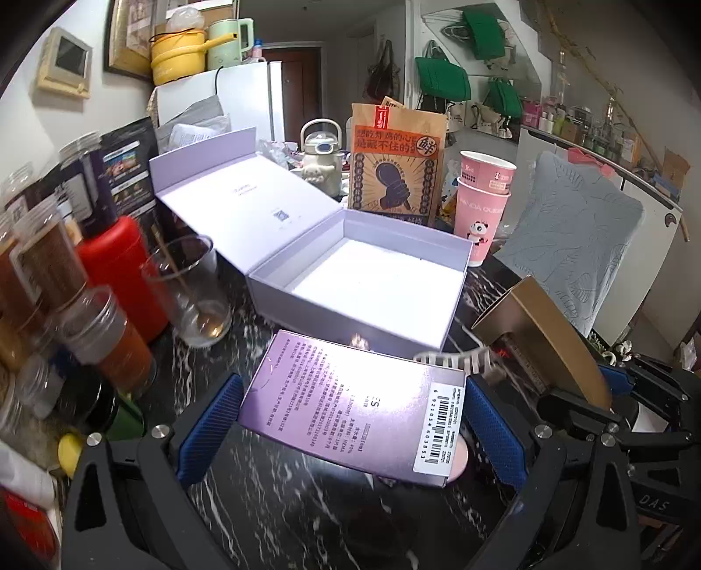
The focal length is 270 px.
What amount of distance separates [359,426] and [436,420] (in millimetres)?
30

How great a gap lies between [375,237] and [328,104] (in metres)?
3.576

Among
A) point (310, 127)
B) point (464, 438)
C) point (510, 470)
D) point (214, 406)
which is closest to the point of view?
point (510, 470)

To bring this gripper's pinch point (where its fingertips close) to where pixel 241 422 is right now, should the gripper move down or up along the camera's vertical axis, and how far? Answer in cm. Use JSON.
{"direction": "down", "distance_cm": 1.8}

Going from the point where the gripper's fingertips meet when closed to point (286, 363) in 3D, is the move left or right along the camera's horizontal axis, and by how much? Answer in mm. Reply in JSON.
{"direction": "left", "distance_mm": 27}

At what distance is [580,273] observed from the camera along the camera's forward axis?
1.983 feet

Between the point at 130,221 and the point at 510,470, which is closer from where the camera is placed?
the point at 510,470

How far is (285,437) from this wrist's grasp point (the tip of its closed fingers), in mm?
49

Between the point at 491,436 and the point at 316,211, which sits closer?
the point at 491,436

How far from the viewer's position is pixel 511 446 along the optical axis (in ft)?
0.206

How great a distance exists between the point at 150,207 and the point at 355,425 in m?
0.411

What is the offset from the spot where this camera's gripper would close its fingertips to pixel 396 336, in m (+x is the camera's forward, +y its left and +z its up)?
(0.096, -0.040, 0.001)

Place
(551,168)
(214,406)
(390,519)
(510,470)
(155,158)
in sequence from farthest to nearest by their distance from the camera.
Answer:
(551,168)
(155,158)
(390,519)
(214,406)
(510,470)

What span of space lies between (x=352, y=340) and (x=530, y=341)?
0.157m

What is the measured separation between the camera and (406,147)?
1.207 ft

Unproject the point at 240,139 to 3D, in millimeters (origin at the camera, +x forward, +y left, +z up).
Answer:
(399, 198, 285)

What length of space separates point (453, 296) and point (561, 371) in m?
0.253

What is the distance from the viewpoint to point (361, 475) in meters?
0.184

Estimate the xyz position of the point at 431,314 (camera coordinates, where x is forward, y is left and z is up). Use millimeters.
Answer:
(322, -102, -21)

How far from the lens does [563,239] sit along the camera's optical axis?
2.126 feet

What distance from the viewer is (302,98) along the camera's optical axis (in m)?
3.015

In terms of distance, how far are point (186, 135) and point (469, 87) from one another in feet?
6.574

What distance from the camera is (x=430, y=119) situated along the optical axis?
0.330 meters

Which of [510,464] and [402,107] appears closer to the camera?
[510,464]

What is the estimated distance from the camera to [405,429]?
0.299ft

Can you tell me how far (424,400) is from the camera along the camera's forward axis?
98mm

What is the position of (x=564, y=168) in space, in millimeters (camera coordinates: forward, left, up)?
(609, -722, 430)
